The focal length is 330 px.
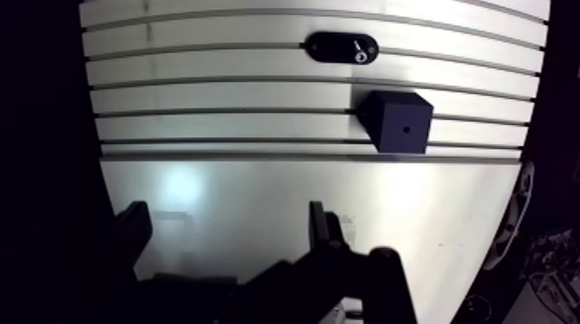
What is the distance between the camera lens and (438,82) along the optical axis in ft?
1.555

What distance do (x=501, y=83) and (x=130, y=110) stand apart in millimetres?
630

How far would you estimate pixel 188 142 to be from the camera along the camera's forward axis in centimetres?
52.4

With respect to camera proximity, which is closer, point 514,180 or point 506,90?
point 506,90

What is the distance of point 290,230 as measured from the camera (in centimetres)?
60.0

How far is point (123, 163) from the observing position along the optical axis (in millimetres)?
522

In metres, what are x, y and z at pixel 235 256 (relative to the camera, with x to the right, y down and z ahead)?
(-0.101, 0.168, 0.631)

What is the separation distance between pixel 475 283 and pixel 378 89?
88.62 inches

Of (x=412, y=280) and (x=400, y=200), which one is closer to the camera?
(x=400, y=200)

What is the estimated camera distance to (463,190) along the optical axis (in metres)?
0.562

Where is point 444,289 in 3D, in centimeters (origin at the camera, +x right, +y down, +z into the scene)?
(37.7, 28.4, 68.7)

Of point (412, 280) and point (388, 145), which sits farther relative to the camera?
point (412, 280)

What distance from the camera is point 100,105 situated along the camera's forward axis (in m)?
0.485

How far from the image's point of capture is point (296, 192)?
22.07 inches

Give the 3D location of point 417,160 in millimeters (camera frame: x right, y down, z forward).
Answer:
(224, -18, 538)

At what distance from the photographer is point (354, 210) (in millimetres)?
581

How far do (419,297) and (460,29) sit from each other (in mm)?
589

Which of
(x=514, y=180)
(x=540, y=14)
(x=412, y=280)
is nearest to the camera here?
(x=540, y=14)

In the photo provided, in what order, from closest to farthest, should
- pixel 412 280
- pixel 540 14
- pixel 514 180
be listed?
pixel 540 14 < pixel 514 180 < pixel 412 280

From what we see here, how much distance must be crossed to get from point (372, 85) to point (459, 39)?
167mm

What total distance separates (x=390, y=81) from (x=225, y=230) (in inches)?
15.25

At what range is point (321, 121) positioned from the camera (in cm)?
50.8

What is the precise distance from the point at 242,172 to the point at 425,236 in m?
0.378
